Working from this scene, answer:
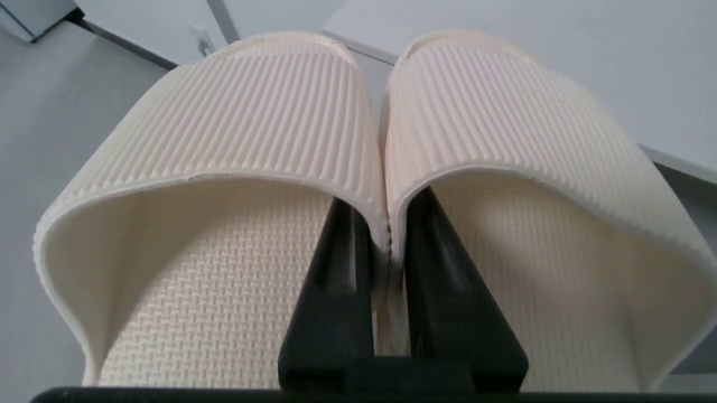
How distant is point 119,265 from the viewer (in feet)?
0.557

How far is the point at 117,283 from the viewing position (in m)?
0.168

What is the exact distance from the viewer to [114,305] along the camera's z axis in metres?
0.165

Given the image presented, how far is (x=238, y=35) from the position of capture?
80.7 centimetres

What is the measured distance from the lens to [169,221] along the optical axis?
178 millimetres

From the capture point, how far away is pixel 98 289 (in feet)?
0.536
